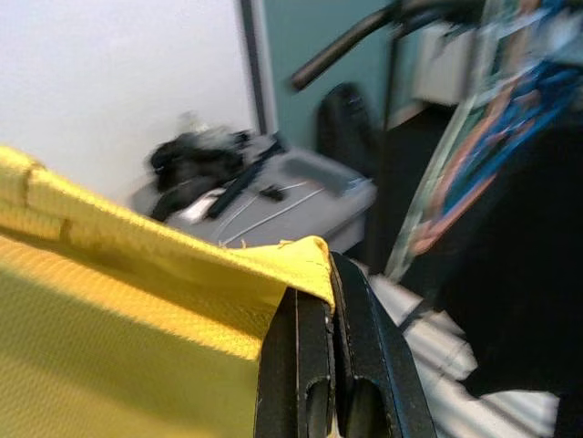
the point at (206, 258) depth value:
0.076 m
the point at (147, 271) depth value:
0.082 m
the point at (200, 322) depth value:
0.089 m
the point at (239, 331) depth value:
0.088 m
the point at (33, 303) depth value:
0.084 m
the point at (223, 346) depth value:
0.088 m
